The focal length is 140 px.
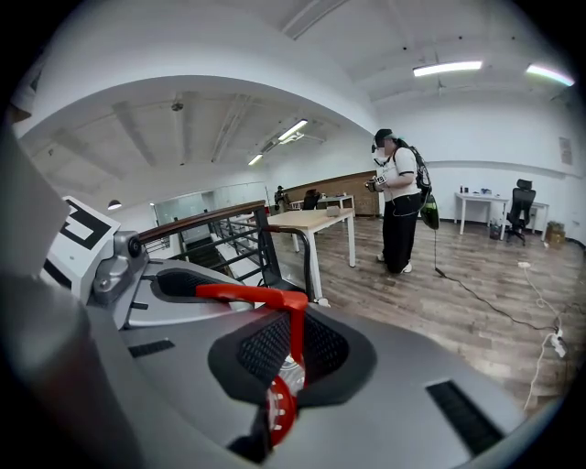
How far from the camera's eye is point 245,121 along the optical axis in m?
3.24

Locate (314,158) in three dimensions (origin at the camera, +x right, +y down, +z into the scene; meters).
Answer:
(0.793, -2.935, 4.867)

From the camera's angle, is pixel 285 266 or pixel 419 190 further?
pixel 285 266

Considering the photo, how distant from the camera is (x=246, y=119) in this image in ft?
10.34

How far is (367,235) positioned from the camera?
2650mm

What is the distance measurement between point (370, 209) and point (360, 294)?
3.60 meters

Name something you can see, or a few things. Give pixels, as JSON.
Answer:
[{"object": "handle", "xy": [295, 321]}, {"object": "cap", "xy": [279, 408]}]

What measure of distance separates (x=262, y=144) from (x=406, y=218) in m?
5.60

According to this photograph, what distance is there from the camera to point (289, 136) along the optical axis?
11.963 feet

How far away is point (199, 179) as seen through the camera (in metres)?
5.36

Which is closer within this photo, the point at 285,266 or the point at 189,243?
the point at 285,266

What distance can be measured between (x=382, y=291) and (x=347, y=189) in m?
3.98

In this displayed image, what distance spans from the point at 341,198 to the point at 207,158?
6.02 metres

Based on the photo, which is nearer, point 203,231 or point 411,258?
point 411,258

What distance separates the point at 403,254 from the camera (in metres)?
1.23

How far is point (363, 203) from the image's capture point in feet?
13.49

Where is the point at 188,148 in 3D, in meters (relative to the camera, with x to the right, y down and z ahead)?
(-3.910, -3.209, 3.876)

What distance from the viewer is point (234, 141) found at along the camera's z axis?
427.9 centimetres
